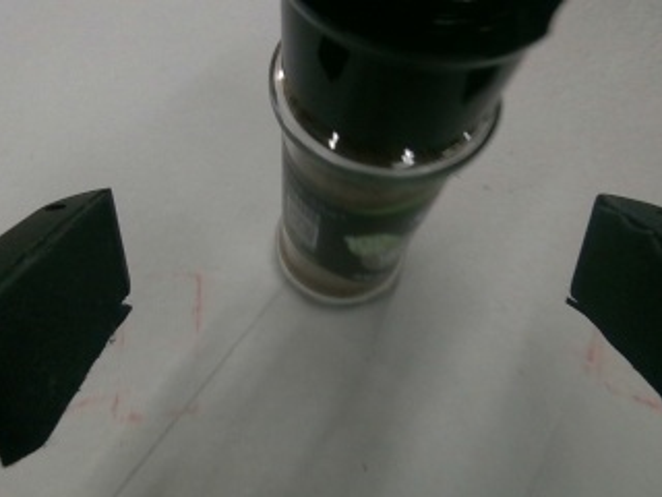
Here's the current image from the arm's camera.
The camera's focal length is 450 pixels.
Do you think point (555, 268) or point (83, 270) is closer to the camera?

point (83, 270)

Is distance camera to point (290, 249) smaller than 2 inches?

No.

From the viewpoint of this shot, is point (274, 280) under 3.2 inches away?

No.

